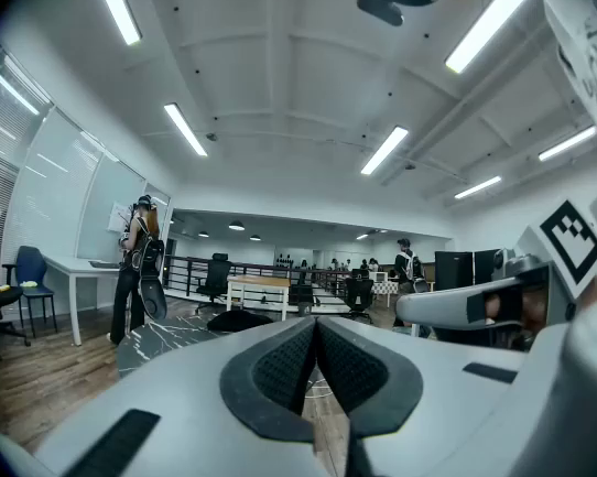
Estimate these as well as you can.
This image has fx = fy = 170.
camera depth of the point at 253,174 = 3.7 m.
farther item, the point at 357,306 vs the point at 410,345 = The point at 357,306.
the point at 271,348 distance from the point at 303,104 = 3.3 m.
